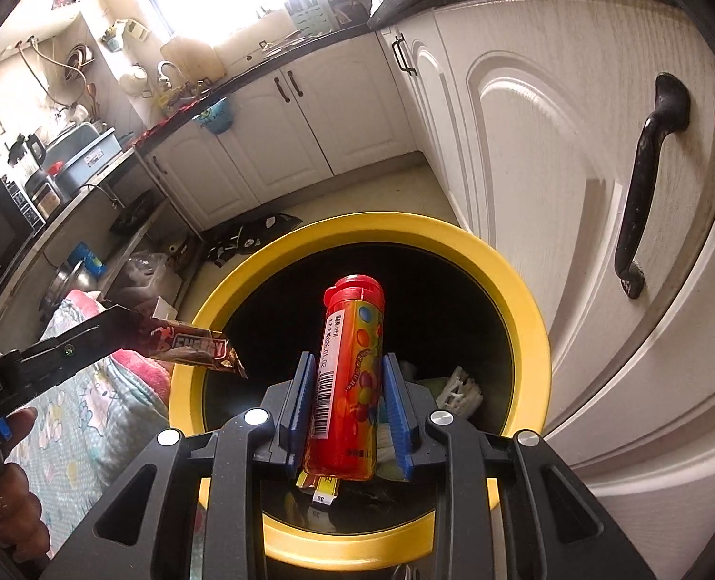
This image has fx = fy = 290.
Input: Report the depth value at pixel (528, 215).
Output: Somewhere near 276 millimetres.
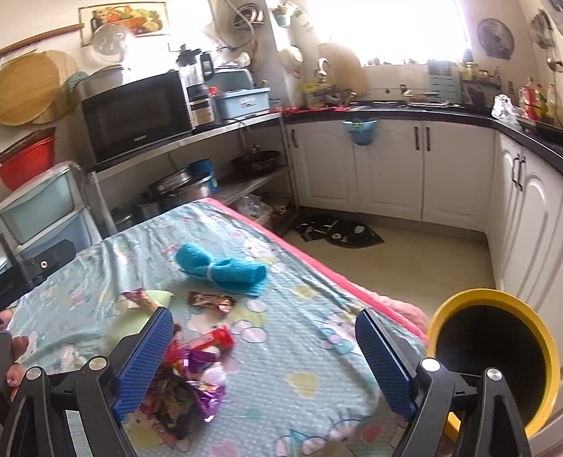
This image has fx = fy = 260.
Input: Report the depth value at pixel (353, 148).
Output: Somewhere near 1370 millimetres.
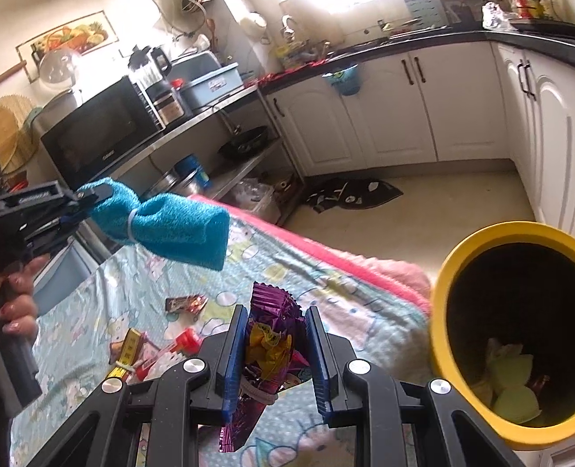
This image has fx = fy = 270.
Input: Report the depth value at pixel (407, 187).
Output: Somewhere near 1347 millimetres.
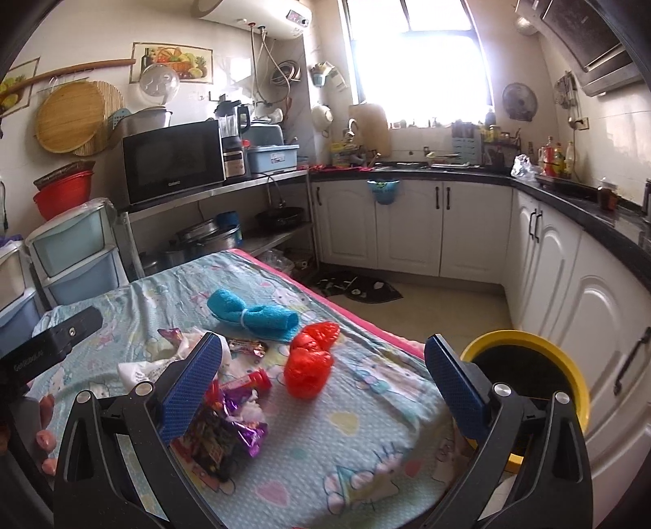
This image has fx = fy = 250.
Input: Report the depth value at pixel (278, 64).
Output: Somewhere near 1434 millimetres.
